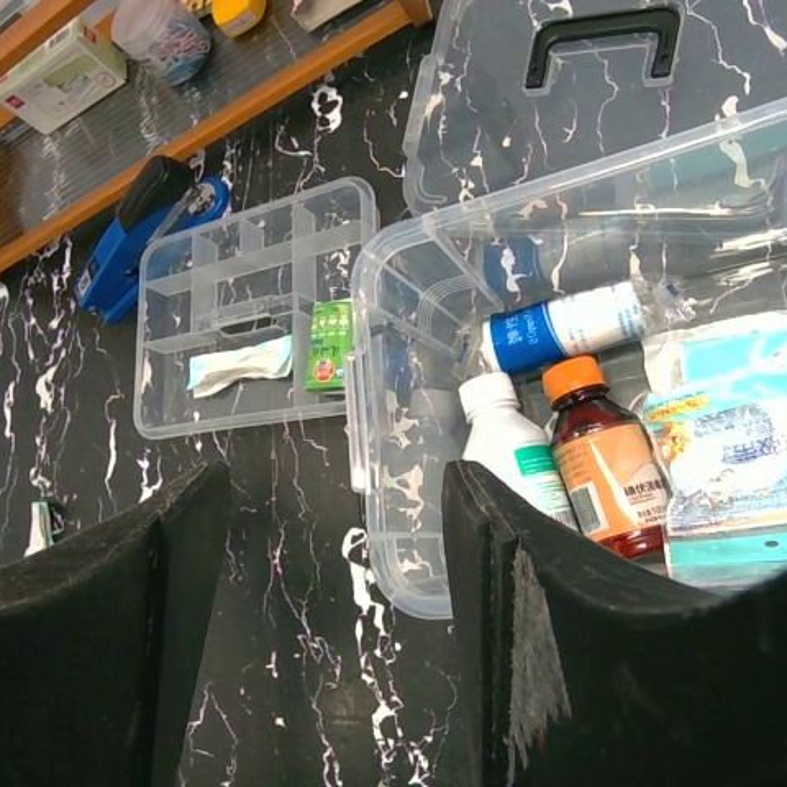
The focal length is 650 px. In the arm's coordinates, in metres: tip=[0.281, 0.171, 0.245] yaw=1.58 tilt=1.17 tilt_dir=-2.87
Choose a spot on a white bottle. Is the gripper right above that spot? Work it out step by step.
White bottle: pixel (509, 446)
Spot straight below the gripper: (570, 510)
Offset right in the image ≈ -0.018 m
Offset up in the image ≈ 0.030 m
Image right, in the arm's axes = (cos(yaw), sin(yaw)) = (cos(1.58), sin(1.58)) = (-0.009, 1.000)
Image up, in the arm's axes = (-sin(yaw), cos(yaw)) = (-1.000, -0.009)
Move = offset right × image right + offset up × image up = -0.018 × (-0.009, 1.000) + 0.030 × (-1.000, -0.009) = (-0.030, -0.018) m
Target = tip + move = (0.281, 0.171) + (-0.030, -0.018) = (0.251, 0.153) m
Distance to move = √((-0.030)² + (-0.018)²) = 0.035 m
Lined up (within 0.02 m)? 0.035 ≥ 0.02, so no
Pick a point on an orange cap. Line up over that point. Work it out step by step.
Orange cap: pixel (577, 373)
Spot straight below the gripper: (570, 510)
Offset right in the image ≈ 0.017 m
Offset up in the image ≈ 0.065 m
Image right, in the arm's axes = (cos(yaw), sin(yaw)) = (cos(1.58), sin(1.58)) = (-0.009, 1.000)
Image up, in the arm's axes = (-sin(yaw), cos(yaw)) = (-1.000, -0.009)
Move = offset right × image right + offset up × image up = 0.017 × (-0.009, 1.000) + 0.065 × (-1.000, -0.009) = (-0.065, 0.016) m
Target = tip + move = (0.281, 0.171) + (-0.065, 0.016) = (0.216, 0.187) m
Distance to move = √((-0.065)² + 0.016²) = 0.067 m
Already lined up (within 0.02 m)? 0.067 ≥ 0.02, so no
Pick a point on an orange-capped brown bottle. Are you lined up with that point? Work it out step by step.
Orange-capped brown bottle: pixel (604, 454)
Spot straight below the gripper: (570, 510)
Offset right in the image ≈ 0.027 m
Offset up in the image ≈ 0.023 m
Image right, in the arm's axes = (cos(yaw), sin(yaw)) = (cos(1.58), sin(1.58)) = (-0.009, 1.000)
Image up, in the arm's axes = (-sin(yaw), cos(yaw)) = (-1.000, -0.009)
Move = offset right × image right + offset up × image up = 0.027 × (-0.009, 1.000) + 0.023 × (-1.000, -0.009) = (-0.023, 0.027) m
Target = tip + move = (0.281, 0.171) + (-0.023, 0.027) = (0.258, 0.198) m
Distance to move = √((-0.023)² + 0.027²) = 0.035 m
Lined up (within 0.02 m)? 0.035 ≥ 0.02, so no
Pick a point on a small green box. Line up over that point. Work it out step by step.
Small green box: pixel (330, 318)
Spot straight below the gripper: (570, 510)
Offset right in the image ≈ -0.134 m
Offset up in the image ≈ 0.123 m
Image right, in the arm's axes = (cos(yaw), sin(yaw)) = (cos(1.58), sin(1.58)) = (-0.009, 1.000)
Image up, in the arm's axes = (-sin(yaw), cos(yaw)) = (-1.000, -0.009)
Move = offset right × image right + offset up × image up = -0.134 × (-0.009, 1.000) + 0.123 × (-1.000, -0.009) = (-0.122, -0.135) m
Target = tip + move = (0.281, 0.171) + (-0.122, -0.135) = (0.159, 0.036) m
Distance to move = √((-0.122)² + (-0.135)²) = 0.182 m
Already lined up (within 0.02 m)? 0.182 ≥ 0.02, so no
